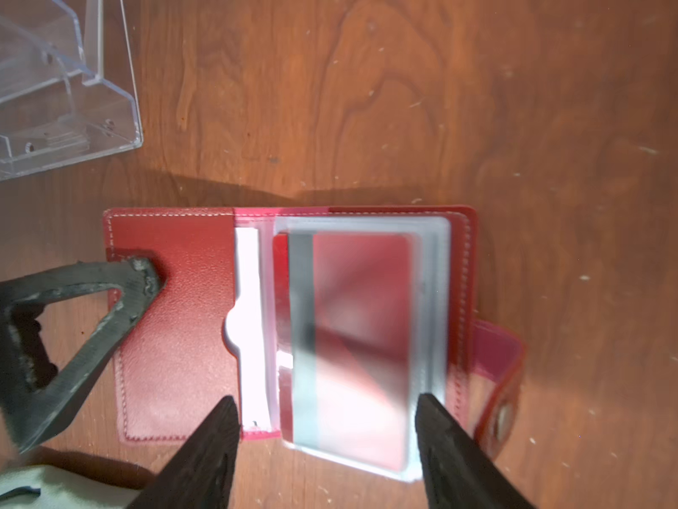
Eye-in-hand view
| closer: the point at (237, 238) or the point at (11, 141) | The point at (237, 238) |
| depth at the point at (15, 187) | 6.7 inches |
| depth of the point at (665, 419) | 4.3 inches |
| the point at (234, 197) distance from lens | 5.3 inches |
